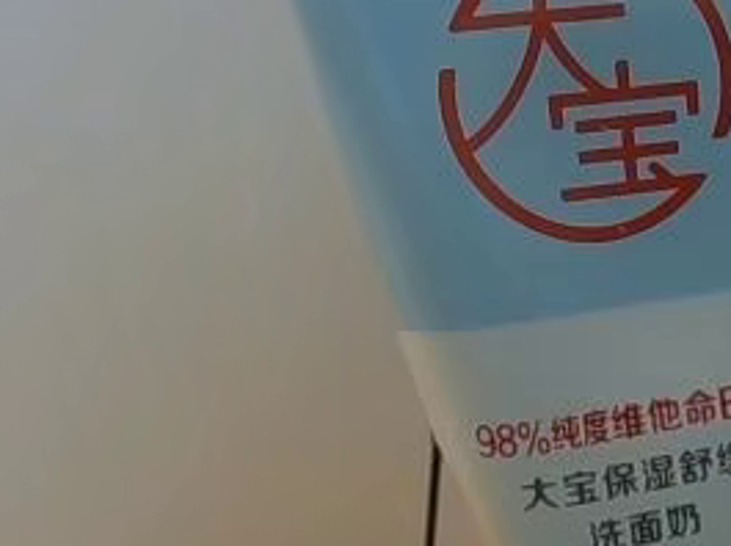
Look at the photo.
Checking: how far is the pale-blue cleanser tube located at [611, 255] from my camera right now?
Somewhere near 14.1 centimeters.

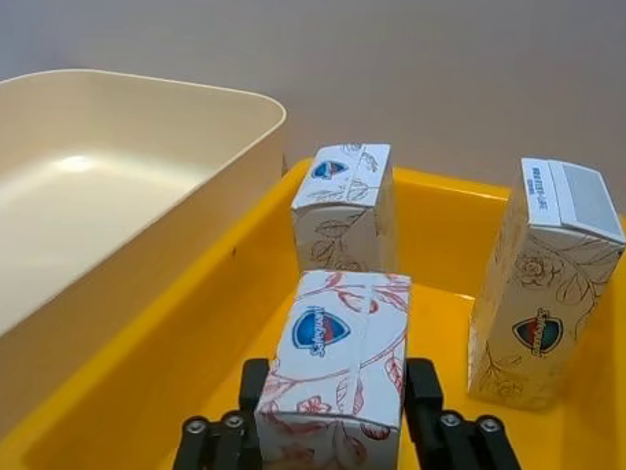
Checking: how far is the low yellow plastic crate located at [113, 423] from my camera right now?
Somewhere near 18.8 centimeters.

